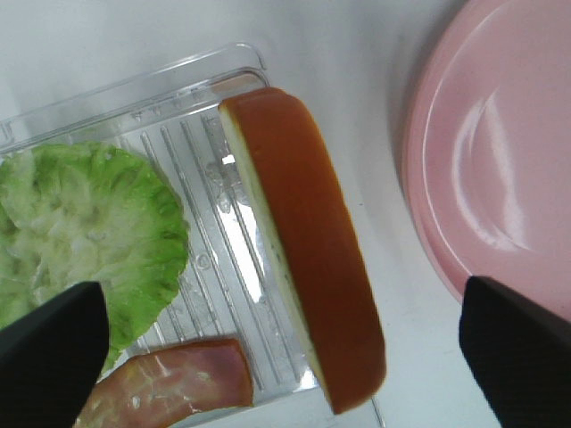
If only the gripper can be moved, which way, right or left, should it go in the camera image to line up with the bacon at 161,387?
=> left
Viewed in portrait after an anticlockwise quarter-turn, does the bacon at 161,387 lie toward the bottom or top?
=> bottom
